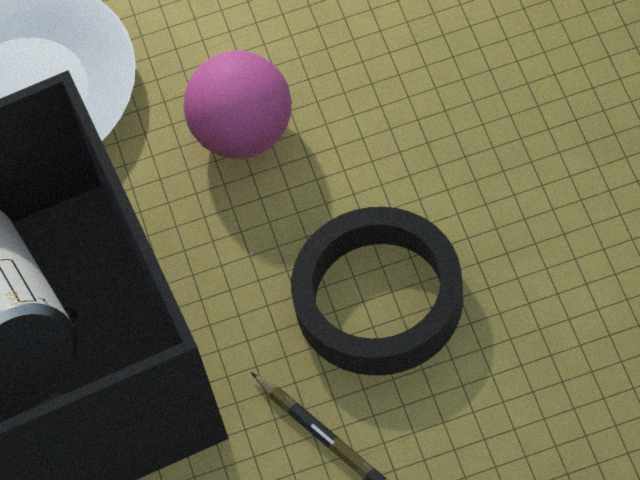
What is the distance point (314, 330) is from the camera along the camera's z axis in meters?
1.22

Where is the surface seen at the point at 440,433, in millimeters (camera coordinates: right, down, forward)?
(69, 111, 1206)

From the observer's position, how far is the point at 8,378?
117.3 cm

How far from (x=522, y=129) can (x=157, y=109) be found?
9.16 inches

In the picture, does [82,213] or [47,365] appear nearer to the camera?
[47,365]

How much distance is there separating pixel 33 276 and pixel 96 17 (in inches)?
9.22

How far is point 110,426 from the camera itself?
114.5 centimetres

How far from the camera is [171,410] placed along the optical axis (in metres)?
1.16

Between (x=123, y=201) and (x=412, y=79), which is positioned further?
(x=412, y=79)

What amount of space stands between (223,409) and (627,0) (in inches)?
14.77

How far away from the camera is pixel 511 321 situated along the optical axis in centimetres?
123.6

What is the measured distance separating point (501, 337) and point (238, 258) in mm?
169

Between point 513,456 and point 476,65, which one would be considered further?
point 476,65

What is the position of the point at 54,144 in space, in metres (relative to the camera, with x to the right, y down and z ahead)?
(-0.159, -0.057, 1.253)

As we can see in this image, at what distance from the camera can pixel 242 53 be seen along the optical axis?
4.194 feet

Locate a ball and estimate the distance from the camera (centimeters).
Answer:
(237, 104), 125.8 centimeters

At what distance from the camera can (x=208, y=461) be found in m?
1.21

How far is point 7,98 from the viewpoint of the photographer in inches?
47.45
